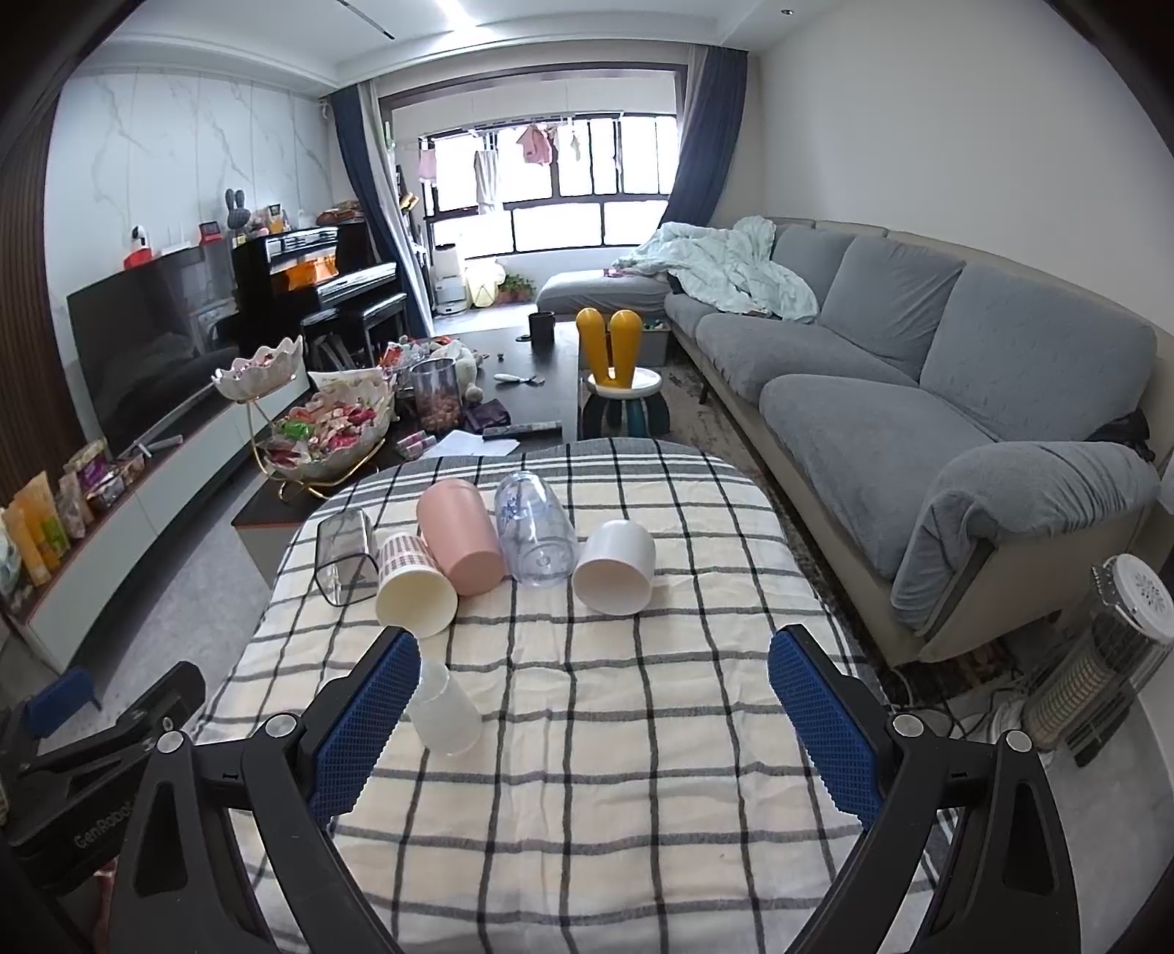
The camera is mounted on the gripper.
Q: Which one is closer up, the checked cloth or the pink cup at column 458, row 531?
A: The checked cloth is nearer the lens.
Q: How about the white cup at column 617, row 561, does it exceed 13 cm across?
A: No.
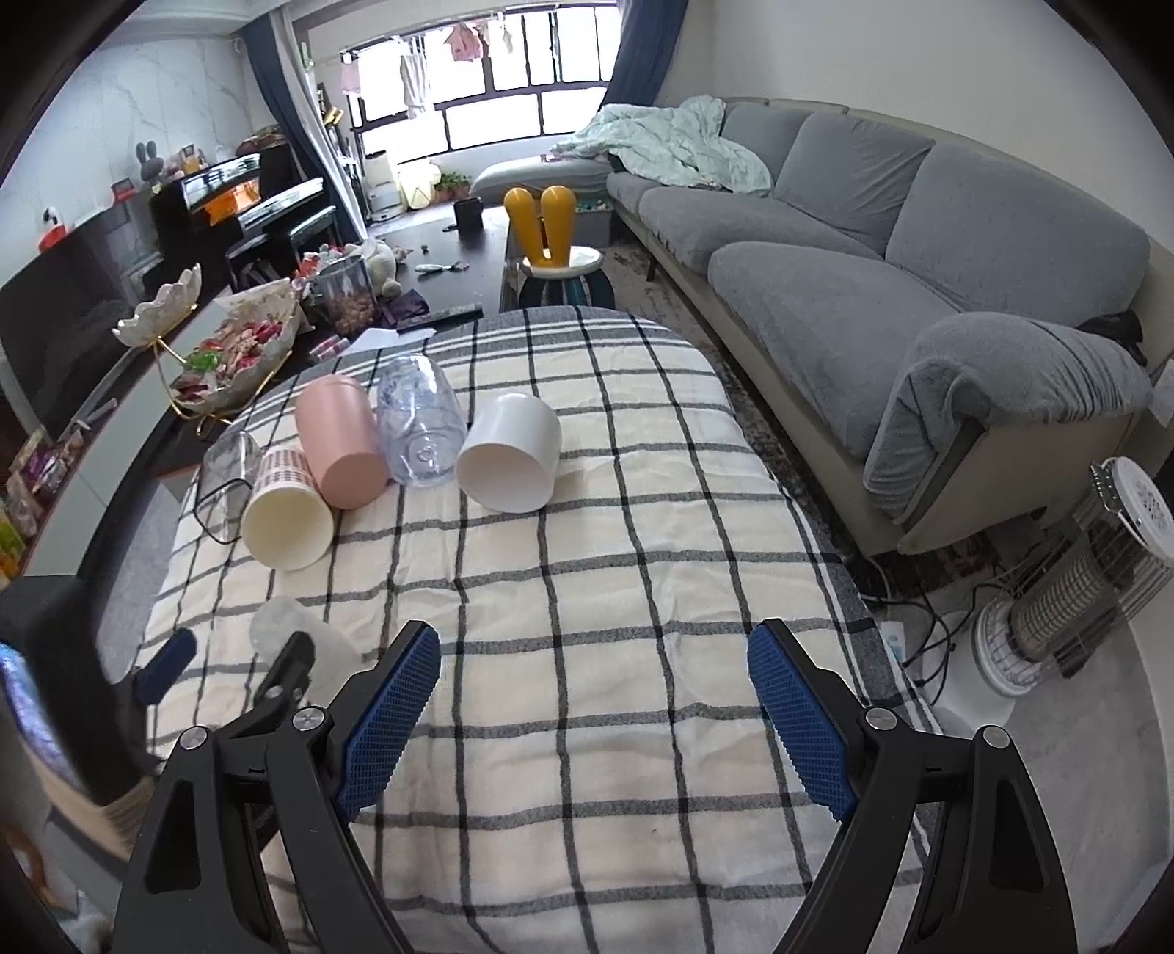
Q: Which one is closer up, the pink cup at column 336, row 419 or the checked cloth?
A: The checked cloth is nearer the lens.
